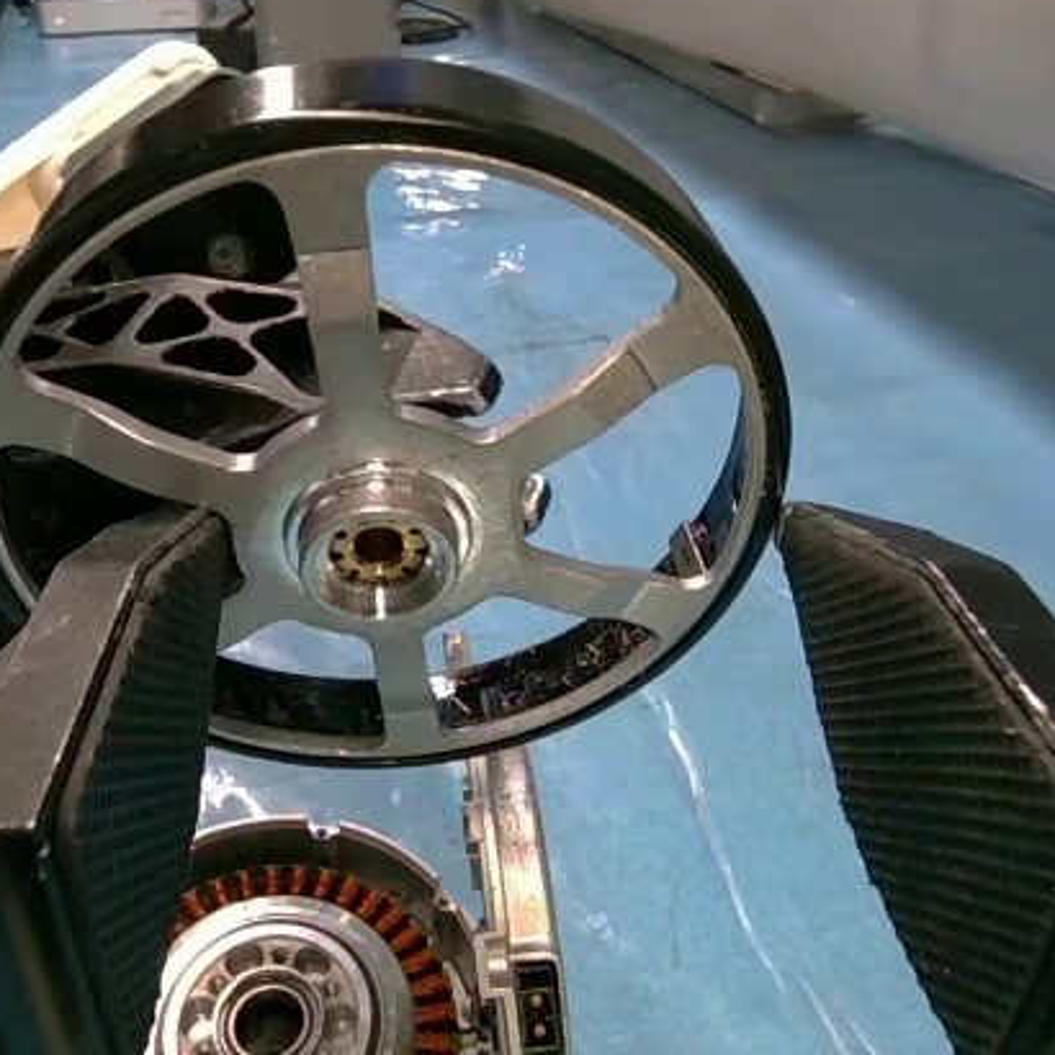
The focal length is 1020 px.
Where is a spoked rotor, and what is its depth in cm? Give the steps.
Position in the image: (376, 508)
Endpoints: (60, 202), (706, 628)
Size in the image = sqrt((706 - 60)^2 + (628 - 202)^2) = 774 px
Actual size: about 8.1 cm
Depth = focal length * actual size / size in the image = 1020 * 8.1 / 774 = 10.7 cm
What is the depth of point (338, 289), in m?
0.093
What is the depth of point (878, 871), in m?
0.085
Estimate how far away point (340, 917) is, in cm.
22.5
